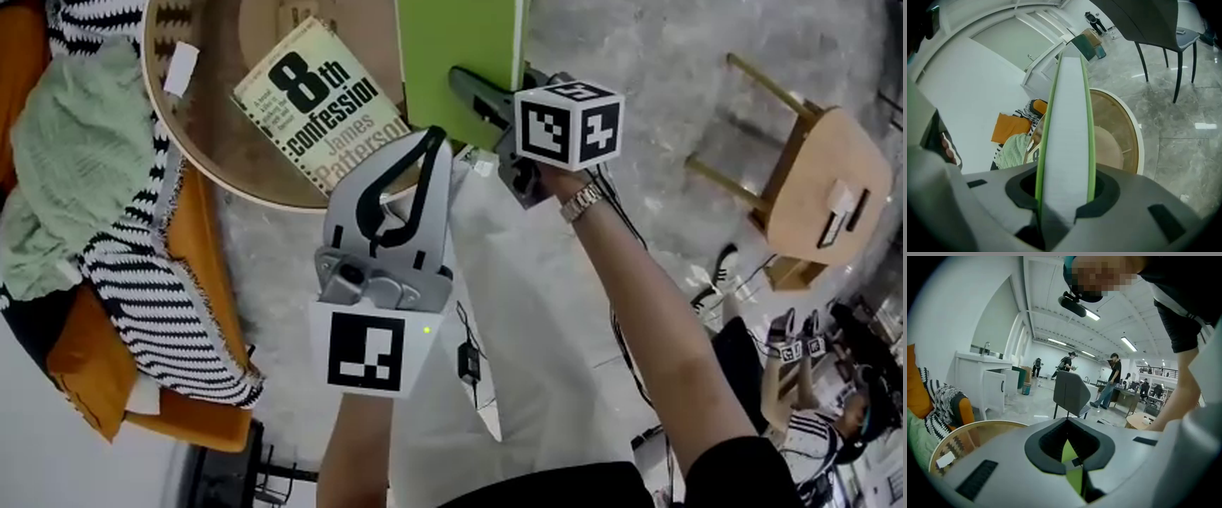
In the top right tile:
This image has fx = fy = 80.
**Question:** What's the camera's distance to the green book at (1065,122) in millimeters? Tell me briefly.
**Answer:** The green book at (1065,122) has a depth from the camera of 80 mm.

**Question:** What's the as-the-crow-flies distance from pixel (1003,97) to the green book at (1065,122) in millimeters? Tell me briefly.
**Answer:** The distance of pixel (1003,97) from the green book at (1065,122) is about 1298 mm.

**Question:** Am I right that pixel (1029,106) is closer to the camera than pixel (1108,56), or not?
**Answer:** Yes

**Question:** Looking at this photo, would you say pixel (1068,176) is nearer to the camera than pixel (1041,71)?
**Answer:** Yes

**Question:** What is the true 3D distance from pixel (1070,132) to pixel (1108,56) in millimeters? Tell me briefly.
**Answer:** distance from pixel (1070,132) to pixel (1108,56) is roughly 1867 mm

